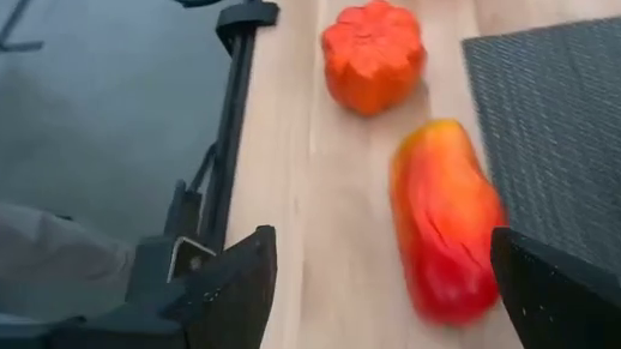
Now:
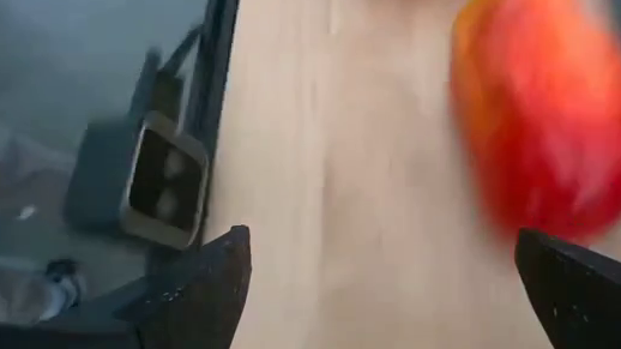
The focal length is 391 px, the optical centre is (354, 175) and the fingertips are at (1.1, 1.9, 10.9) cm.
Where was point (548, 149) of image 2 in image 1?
[449, 255]
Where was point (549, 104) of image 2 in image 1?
[449, 225]
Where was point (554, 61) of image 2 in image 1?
[452, 196]
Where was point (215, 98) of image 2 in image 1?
[223, 210]
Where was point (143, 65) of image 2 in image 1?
[175, 191]
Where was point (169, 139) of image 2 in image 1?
[193, 247]
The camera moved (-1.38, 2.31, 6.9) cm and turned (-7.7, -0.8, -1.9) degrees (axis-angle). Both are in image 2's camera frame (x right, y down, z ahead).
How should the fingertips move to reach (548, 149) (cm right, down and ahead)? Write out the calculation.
Same point in image 1: (449, 255)
Lens distortion: small
With the camera's turn undone = (449, 255) rotated by (7.7, 0.8, 1.9) degrees = (451, 205)
Disparity in x = 451 - 548 = -97 px
Pixels from centre = 451 - 354 = 97 px
Depth = (focal length * move right - pixels from centre * move ahead) / disparity = (391 * (-1.38) - 97 * 6.9) / (-97) = (-539.58 - 669.3) / (-97) = -1208.88 / (-97) = 12.5 cm
Right of the camera = (x - centre x) * depth / focal length = (548 - 354) * 12.5 / 391 = 6.2 cm
Down from the camera = (y - centre y) * depth / focal length = (149 - 175) * 12.5 / 391 = -0.8 cm
Offset = (right, down, depth) - fingertips = (6.2, -0.8, 12.5) - (1.1, 1.9, 10.9) = (5.1, -2.7, 1.6) cm
Would closing now pinch that exact spot? no
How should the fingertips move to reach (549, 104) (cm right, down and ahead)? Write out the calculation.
Same point in image 1: (449, 225)
Lens distortion: small
With the camera's turn undone = (449, 225) rotated by (7.7, 0.8, 1.9) degrees = (453, 175)
Disparity in x = 453 - 549 = -96 px
Pixels from centre = 453 - 354 = 99 px
Depth = (focal length * move right - pixels from centre * move ahead) / disparity = (391 * (-1.38) - 99 * 6.9) / (-96) = (-539.58 - 683.1) / (-96) = -1222.68 / (-96) = 12.7 cm
Right of the camera = (x - centre x) * depth / focal length = (549 - 354) * 12.7 / 391 = 6.3 cm
Down from the camera = (y - centre y) * depth / focal length = (104 - 175) * 12.7 / 391 = -2.3 cm
Offset = (right, down, depth) - fingertips = (6.3, -2.3, 12.7) - (1.1, 1.9, 10.9) = (5.2, -4.2, 1.8) cm
Would closing now pinch that exact spot? no
